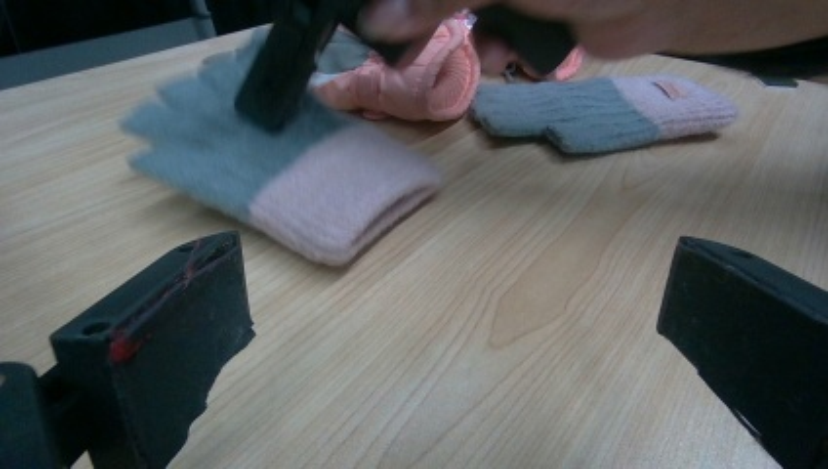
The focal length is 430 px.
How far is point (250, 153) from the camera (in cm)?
20.7
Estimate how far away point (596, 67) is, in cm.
37.2
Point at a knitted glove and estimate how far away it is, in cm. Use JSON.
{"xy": [598, 114], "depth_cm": 26.8}
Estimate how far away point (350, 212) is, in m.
0.186
